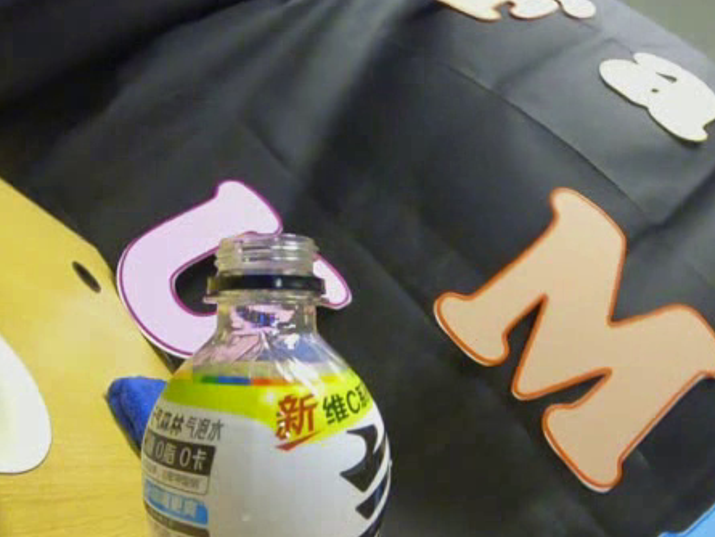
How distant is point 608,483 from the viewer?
0.494 meters

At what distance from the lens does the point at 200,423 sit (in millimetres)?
87

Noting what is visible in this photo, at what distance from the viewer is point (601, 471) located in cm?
50.2

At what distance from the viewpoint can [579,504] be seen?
1.609 ft

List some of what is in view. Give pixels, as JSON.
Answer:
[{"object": "uncapped water bottle", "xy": [270, 457]}]

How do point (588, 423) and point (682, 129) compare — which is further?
point (682, 129)

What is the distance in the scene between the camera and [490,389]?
0.579 metres

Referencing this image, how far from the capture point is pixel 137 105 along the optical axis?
764 millimetres

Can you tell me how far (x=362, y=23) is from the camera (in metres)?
0.923

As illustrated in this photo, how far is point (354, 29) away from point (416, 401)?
78.4cm

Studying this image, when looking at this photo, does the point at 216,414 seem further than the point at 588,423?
No

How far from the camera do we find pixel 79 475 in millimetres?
271

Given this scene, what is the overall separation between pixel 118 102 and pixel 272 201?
34.3 cm

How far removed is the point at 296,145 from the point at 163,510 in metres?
0.757

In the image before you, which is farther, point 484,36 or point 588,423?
point 484,36

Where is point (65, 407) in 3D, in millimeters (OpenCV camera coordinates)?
(-218, 114, 325)

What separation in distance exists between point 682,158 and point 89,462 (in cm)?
92.7

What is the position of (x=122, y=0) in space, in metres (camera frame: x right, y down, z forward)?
(-0.388, -0.574, 0.746)
